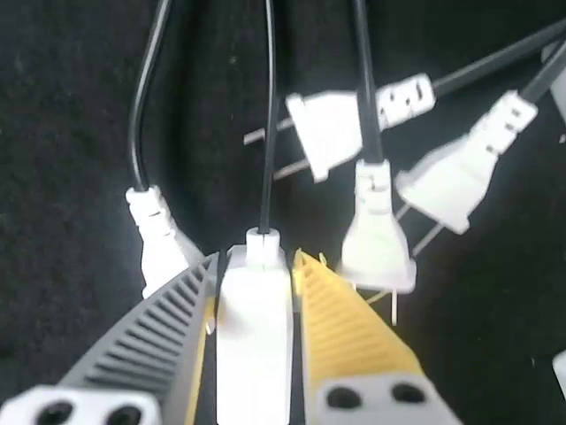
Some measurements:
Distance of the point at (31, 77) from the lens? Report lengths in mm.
107
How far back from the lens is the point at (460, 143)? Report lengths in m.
0.101
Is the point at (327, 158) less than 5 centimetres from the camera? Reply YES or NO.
NO
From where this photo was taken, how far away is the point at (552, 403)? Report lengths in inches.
6.0
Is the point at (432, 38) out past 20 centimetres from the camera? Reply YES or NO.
NO
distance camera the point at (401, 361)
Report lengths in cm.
8.4
